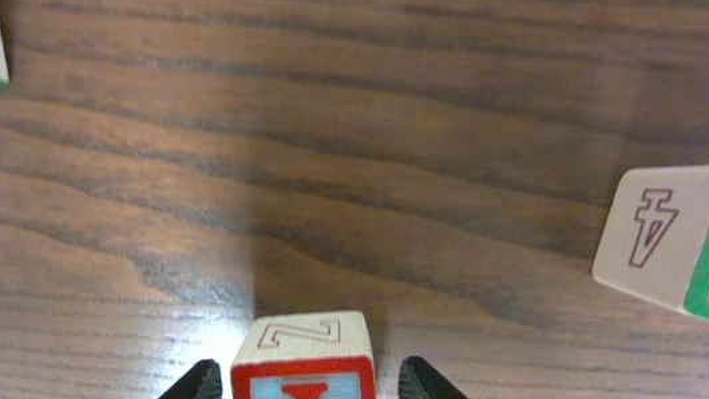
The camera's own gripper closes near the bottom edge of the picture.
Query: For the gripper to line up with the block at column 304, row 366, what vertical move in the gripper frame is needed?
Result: Up by 9 mm.
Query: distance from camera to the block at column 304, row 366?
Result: Roughly 89 mm.
